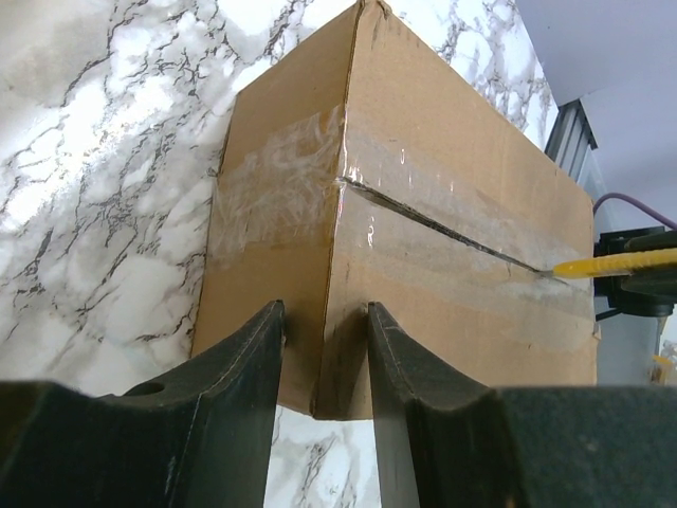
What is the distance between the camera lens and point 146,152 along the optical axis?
201mm

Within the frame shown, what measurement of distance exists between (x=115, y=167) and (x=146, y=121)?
29 mm

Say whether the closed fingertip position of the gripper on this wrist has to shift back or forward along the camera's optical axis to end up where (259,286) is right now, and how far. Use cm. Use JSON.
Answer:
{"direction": "forward", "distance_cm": 1.9}

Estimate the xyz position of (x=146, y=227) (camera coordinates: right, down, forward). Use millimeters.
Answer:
(-94, -15, 199)

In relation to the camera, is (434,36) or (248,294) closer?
(248,294)

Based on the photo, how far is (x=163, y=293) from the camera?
202 millimetres

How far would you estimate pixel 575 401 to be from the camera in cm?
3.3

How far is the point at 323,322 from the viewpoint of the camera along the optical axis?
0.443ft

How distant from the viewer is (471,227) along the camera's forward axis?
0.666 feet

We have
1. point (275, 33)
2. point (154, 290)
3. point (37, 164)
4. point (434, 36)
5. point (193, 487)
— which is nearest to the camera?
point (193, 487)

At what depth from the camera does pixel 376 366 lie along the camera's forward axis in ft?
0.352

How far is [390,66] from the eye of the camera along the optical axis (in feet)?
0.551

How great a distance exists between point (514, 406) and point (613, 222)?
2.803 feet

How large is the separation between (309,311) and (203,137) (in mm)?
133

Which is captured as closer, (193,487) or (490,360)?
(193,487)

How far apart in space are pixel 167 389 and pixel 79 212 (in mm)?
144

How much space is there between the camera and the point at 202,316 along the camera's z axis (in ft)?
0.675

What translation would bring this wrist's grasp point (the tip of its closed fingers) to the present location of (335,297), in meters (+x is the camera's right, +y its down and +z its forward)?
(0.005, -0.006, -0.010)

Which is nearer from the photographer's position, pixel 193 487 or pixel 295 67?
pixel 193 487

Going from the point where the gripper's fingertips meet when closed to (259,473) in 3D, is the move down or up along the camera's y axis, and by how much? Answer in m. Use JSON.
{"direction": "down", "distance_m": 0.035}

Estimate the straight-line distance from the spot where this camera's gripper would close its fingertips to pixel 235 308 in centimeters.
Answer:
5.2

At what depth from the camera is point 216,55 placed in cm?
23.1

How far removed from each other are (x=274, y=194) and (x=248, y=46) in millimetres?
128

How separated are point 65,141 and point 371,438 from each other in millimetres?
253

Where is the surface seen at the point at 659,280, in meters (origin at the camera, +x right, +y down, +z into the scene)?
(0.159, 0.011, 0.205)

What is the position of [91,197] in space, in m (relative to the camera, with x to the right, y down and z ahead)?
(-0.112, -0.028, 0.184)

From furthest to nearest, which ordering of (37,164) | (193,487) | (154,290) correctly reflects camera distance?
(154,290), (37,164), (193,487)
